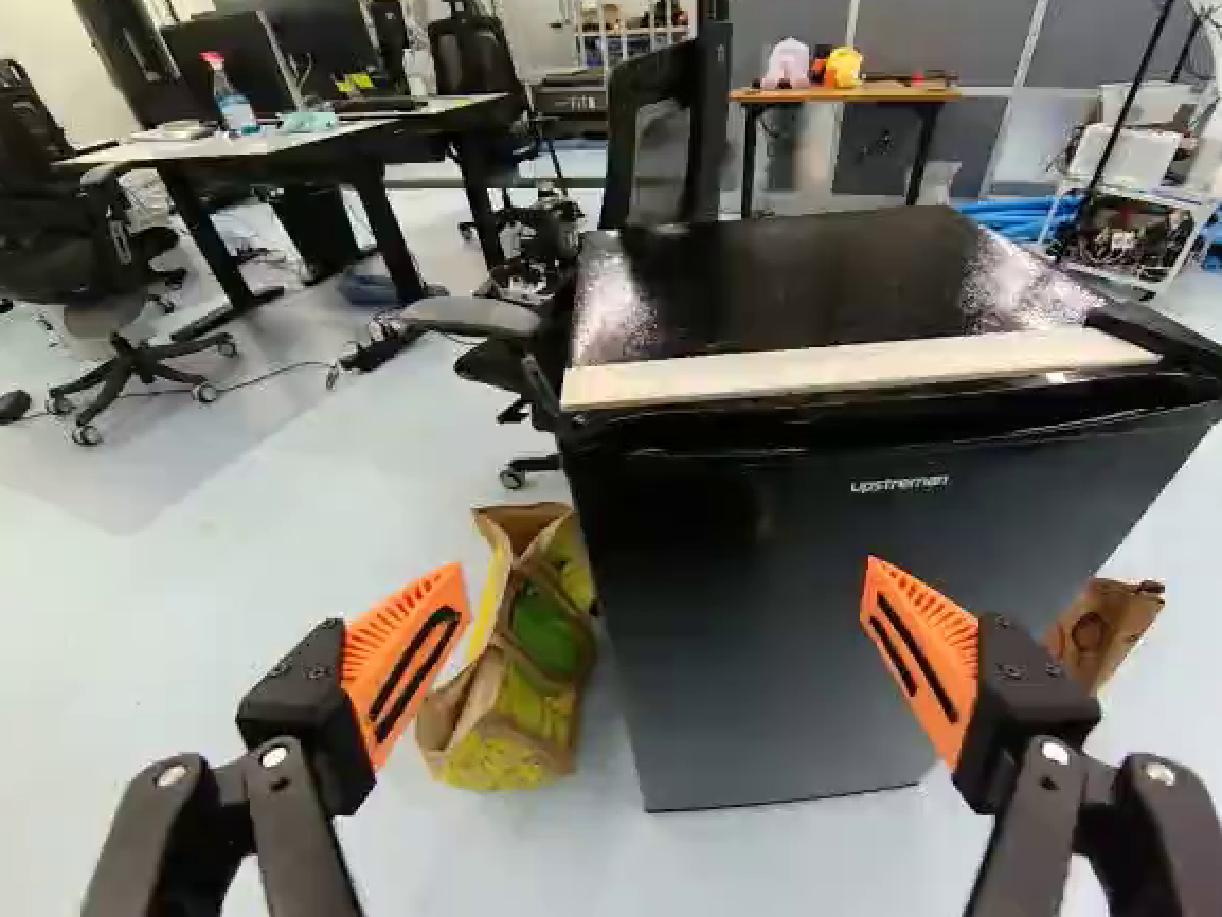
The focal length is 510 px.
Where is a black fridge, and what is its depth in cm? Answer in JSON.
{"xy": [810, 570], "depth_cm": 41.8}
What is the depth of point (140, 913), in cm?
7.6
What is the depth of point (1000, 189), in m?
2.785
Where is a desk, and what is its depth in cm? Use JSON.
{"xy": [280, 142], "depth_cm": 136.1}
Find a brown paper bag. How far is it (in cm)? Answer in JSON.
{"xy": [1108, 623], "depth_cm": 78.9}
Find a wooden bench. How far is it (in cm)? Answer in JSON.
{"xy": [848, 94], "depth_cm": 232.0}
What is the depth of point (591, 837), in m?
0.819
